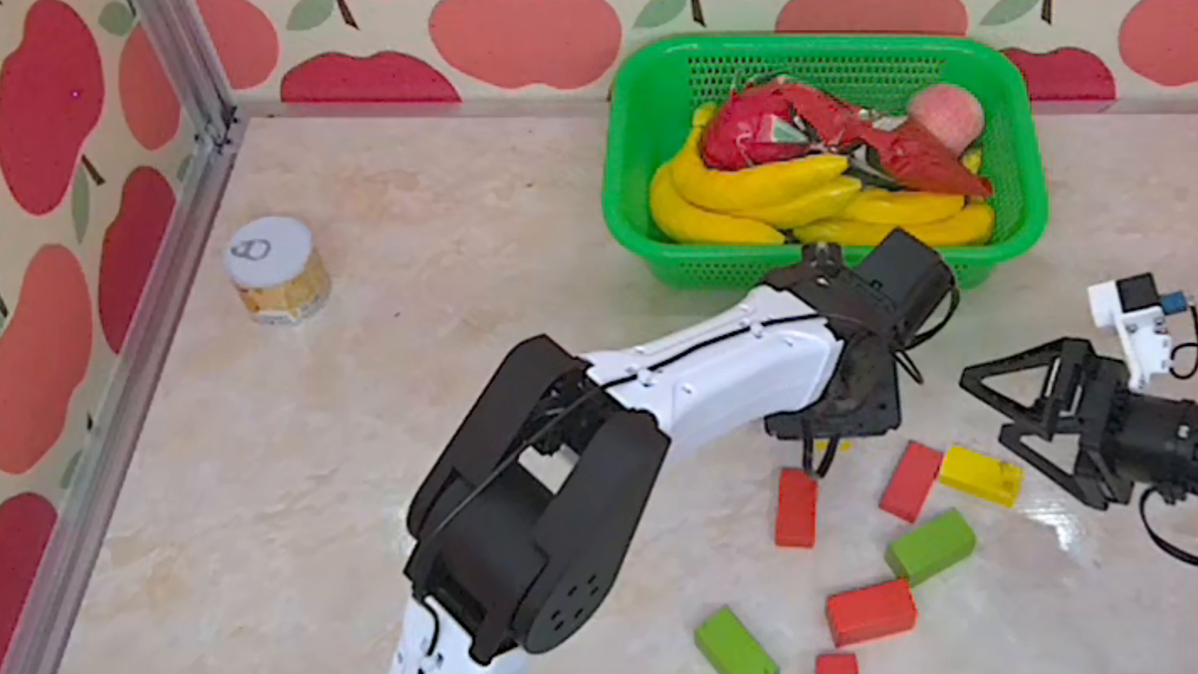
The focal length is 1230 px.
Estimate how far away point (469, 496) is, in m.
0.593
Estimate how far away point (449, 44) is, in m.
1.222
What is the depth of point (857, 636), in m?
0.895
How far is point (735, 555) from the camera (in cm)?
94.0
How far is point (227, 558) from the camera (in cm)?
93.5
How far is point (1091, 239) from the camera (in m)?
1.137
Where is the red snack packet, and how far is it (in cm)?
(755, 123), 110.4 cm
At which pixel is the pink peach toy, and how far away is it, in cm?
(953, 111), 113.8 cm
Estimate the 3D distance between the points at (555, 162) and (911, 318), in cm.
49.1
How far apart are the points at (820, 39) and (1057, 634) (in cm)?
56.4
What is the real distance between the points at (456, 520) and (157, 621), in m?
0.449
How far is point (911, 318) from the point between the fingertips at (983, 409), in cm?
9.1
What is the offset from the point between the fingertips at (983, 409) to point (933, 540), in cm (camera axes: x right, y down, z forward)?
-2.5, 10.8, 6.4
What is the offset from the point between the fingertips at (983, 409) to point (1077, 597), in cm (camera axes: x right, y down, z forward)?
8.1, 14.9, 5.5
